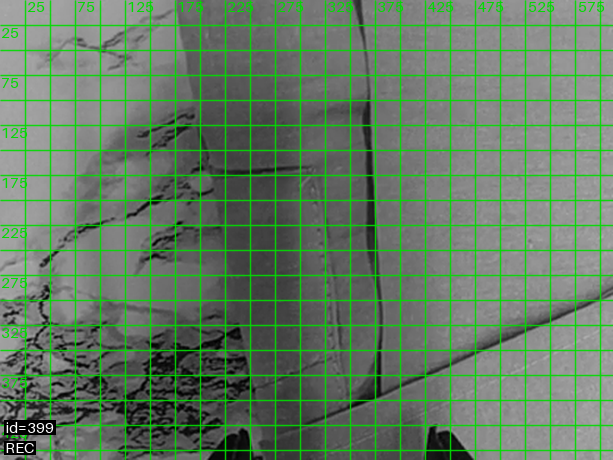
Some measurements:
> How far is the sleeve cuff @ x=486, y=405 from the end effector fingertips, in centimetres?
About 4.1 cm.
